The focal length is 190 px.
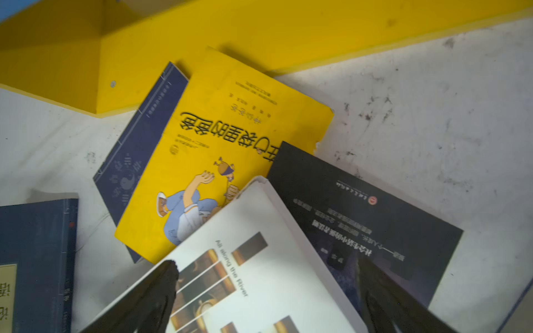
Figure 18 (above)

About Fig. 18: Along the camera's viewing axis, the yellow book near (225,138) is 0.19 meters out.
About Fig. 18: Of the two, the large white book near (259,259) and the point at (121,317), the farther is the large white book near (259,259).
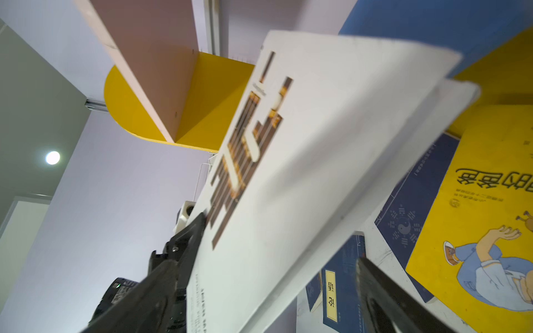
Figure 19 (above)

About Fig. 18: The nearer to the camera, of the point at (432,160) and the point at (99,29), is the point at (432,160).
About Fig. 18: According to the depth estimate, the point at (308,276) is 0.12 meters from the camera.
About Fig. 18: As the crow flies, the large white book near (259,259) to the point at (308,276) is 0.03 meters.
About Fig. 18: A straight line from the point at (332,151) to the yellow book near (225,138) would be 0.11 meters long.
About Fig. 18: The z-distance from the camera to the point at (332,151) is 0.18 meters.
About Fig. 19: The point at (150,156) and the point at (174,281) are 0.80 meters apart.
